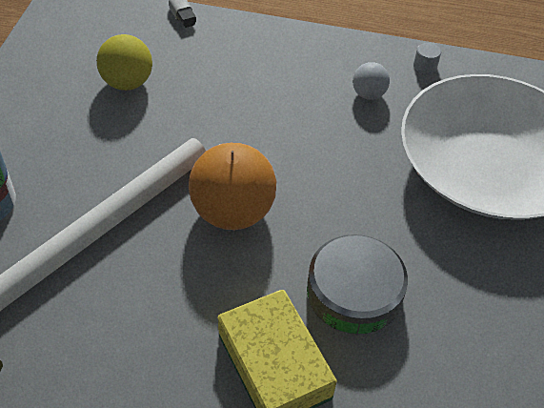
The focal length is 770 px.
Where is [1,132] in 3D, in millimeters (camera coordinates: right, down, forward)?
(-276, -73, 786)

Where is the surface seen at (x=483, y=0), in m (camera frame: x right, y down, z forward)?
(0.658, -0.633, 2.369)

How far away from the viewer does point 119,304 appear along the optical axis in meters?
0.665

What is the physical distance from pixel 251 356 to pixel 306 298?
93mm

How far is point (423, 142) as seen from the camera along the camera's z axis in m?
0.777

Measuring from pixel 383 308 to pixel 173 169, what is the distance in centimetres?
24.3

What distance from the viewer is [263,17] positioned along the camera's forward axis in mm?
915

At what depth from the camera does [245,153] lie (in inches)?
26.84

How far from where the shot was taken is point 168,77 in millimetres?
844

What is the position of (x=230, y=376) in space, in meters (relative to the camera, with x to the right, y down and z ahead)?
(-0.034, 0.140, 0.627)

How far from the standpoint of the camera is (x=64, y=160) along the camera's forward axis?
765 millimetres

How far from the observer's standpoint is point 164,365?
2.069 feet

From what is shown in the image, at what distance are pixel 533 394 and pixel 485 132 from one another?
0.293 meters

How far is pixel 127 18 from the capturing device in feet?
2.968

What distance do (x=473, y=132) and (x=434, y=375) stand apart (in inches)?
11.28

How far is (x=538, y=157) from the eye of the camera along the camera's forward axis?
0.781 metres
